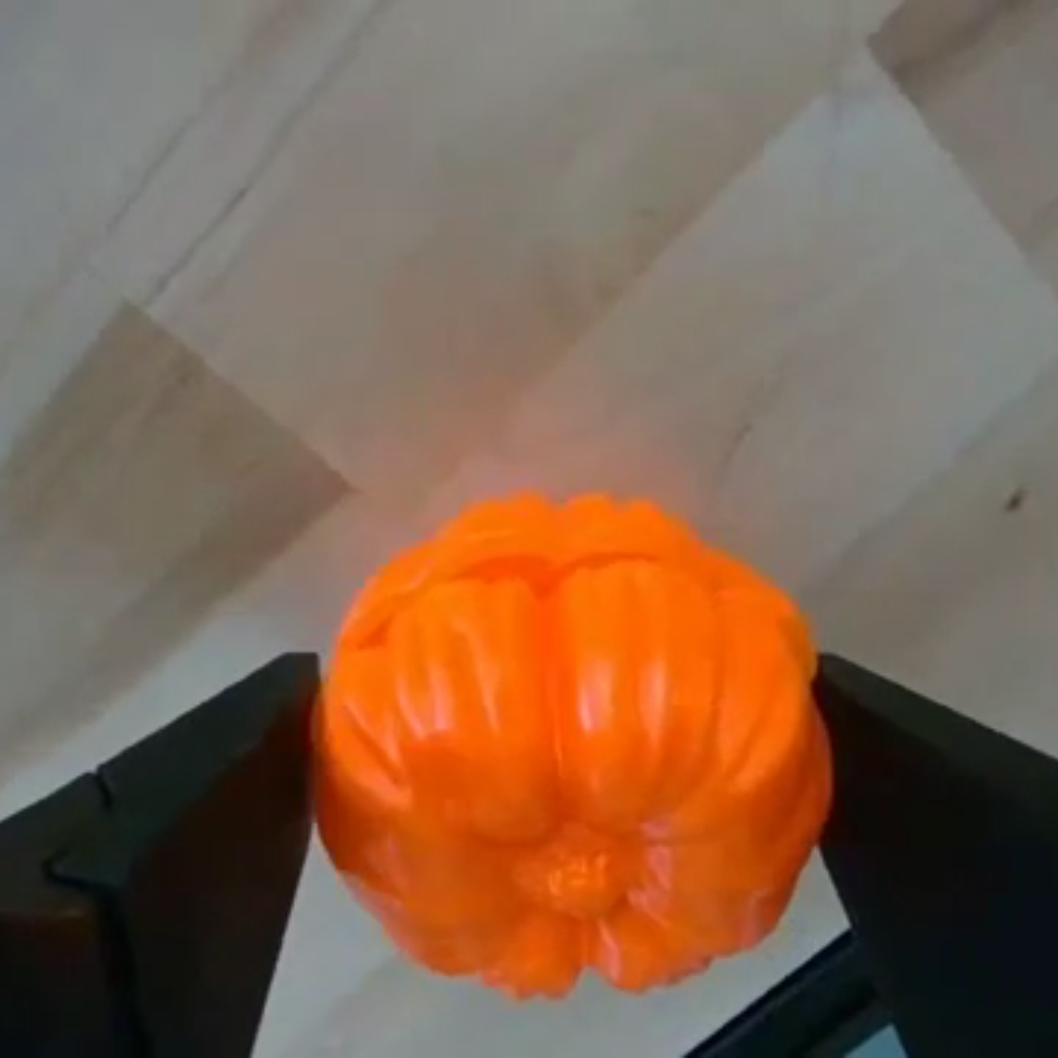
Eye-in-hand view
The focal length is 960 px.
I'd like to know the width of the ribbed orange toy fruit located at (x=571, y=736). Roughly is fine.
5 cm
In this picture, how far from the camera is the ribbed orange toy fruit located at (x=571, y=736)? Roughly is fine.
That's 8 cm.
